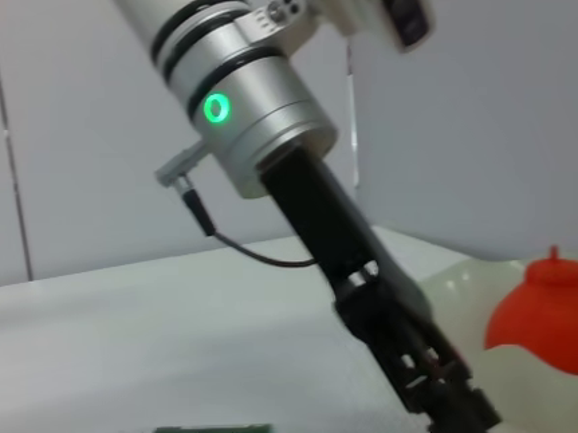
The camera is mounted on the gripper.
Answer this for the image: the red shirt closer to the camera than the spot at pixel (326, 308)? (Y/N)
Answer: no red shirt visible
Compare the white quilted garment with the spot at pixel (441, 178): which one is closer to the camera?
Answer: not in this picture
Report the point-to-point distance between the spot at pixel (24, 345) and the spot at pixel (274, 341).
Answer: roughly 216 millimeters
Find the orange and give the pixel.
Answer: (557, 321)
